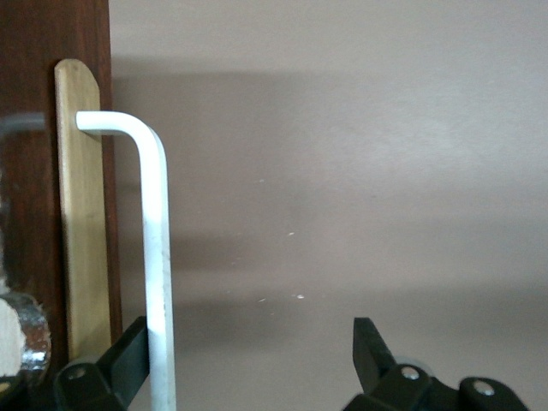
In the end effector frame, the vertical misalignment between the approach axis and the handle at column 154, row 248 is 4.9 centimeters up.
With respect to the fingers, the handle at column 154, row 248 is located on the left.
